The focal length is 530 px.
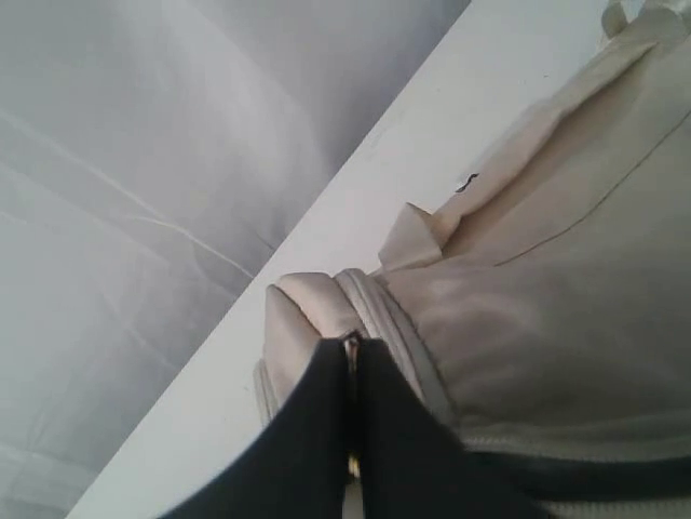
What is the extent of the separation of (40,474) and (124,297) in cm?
24.8

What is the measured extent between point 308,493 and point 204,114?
1.917 ft

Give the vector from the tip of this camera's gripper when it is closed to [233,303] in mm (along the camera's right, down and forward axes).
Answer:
(-149, 59, 592)

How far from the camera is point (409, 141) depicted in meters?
0.60

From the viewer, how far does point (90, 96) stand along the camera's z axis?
54.0cm

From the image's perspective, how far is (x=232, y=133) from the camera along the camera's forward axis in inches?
24.69

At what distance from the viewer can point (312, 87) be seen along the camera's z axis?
0.66 meters

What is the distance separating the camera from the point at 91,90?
538 millimetres

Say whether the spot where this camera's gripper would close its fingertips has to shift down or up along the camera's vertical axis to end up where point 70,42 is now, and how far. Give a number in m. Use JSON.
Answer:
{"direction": "up", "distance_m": 0.216}

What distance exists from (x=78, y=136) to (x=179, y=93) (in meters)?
0.11

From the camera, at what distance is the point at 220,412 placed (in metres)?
0.57

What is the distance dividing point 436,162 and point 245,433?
326mm

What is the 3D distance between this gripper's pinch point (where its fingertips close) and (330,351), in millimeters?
16

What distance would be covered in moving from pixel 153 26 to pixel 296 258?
0.28 m

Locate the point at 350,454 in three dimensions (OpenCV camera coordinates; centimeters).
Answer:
(0.1, 4.3, 10.4)

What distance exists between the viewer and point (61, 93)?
526 mm

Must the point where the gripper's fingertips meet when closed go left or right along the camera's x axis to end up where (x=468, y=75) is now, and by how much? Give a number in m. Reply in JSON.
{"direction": "right", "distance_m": 0.138}

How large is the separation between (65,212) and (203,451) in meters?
0.29

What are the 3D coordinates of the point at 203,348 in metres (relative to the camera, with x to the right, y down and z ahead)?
(-0.176, 0.142, 0.667)

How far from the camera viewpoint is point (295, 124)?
665 millimetres

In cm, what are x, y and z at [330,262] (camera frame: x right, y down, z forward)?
(-1.4, 2.9, 56.8)

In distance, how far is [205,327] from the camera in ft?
2.30
